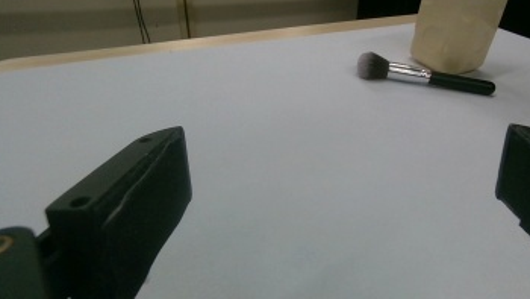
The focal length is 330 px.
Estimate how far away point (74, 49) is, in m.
1.28
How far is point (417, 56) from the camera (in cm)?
45.1
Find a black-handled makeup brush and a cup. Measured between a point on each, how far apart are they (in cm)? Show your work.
Black-handled makeup brush: pixel (376, 67), depth ≈ 39.2 cm
Cup: pixel (462, 5), depth ≈ 37.8 cm
Offset in the image plane ≈ 12.0 cm
Depth offset = 39.2 − 37.8 = 1.4 cm
Distance = √(offset in the image plane² + depth offset²) = √(12.0² + 1.4²) = 12.1 cm
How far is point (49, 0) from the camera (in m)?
1.16
